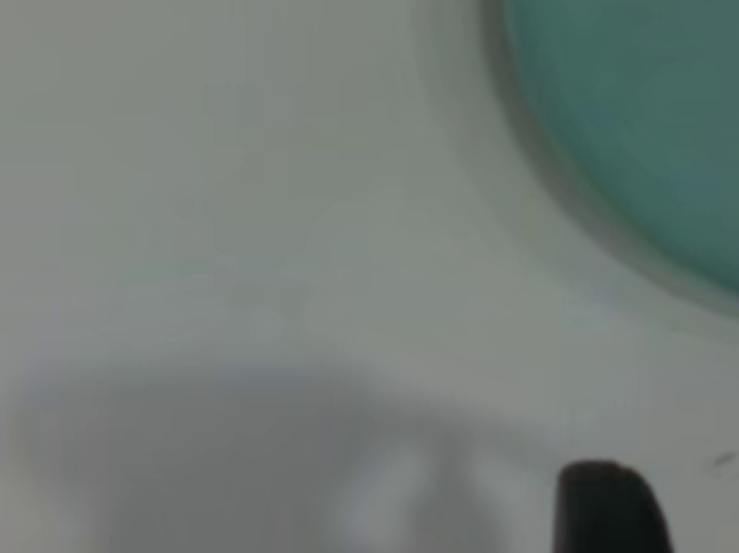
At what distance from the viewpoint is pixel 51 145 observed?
40.5cm

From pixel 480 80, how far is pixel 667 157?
5.7cm

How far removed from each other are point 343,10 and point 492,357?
106 mm

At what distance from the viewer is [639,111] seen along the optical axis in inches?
16.29

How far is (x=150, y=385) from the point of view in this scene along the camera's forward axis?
40.0cm

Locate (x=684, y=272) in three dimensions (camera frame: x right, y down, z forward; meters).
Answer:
(0.088, -0.001, 0.410)

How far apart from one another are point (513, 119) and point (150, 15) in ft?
0.347

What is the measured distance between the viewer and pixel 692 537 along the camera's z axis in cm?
40.3

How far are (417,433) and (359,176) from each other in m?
0.073

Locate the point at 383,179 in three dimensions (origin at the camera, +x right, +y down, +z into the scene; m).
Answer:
(0.004, -0.027, 0.409)

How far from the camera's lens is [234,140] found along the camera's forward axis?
408 mm

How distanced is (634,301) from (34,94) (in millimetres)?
175

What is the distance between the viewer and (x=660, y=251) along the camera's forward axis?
1.312 ft

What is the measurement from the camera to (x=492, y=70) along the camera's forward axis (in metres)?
0.414

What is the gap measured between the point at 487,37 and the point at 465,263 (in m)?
0.065

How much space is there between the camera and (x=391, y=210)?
40.8 centimetres

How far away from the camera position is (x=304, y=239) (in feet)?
1.333

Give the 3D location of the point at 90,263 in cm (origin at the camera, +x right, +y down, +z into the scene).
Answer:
(-7.6, -0.4, 40.2)
